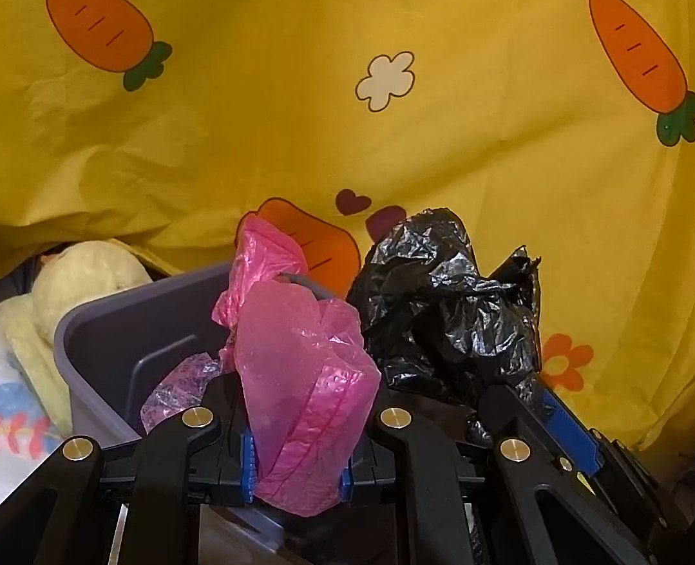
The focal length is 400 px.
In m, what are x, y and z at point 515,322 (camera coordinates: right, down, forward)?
(0.076, 0.019, 0.164)

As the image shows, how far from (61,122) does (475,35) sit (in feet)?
1.417

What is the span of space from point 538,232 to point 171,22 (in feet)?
1.449

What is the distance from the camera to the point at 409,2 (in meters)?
0.322

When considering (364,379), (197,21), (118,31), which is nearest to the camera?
(364,379)

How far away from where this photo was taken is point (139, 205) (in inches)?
17.57

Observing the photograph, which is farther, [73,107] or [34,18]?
[73,107]

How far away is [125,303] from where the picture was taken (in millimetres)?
210

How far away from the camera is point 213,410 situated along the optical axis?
8.1cm

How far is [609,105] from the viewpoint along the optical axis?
11.16 inches

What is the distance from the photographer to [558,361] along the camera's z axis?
1.268 ft

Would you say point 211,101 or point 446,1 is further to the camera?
point 211,101

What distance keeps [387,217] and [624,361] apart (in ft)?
1.042

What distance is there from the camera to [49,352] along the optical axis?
28.1 cm

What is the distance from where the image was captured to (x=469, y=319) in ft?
0.534

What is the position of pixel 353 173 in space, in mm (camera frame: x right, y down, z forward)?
(7, -108, 380)

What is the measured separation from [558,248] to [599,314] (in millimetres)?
87

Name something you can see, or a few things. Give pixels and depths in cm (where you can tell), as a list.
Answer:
- purple-grey bin [108, 346]: 20.7 cm
- crumpled pink plastic bag [301, 392]: 7.8 cm
- cream plush toy [69, 288]: 27.7 cm
- clear purple-tinted wrapper [179, 385]
- black bag [449, 314]: 16.5 cm
- yellow carrot-print cloth [301, 63]: 37.9 cm
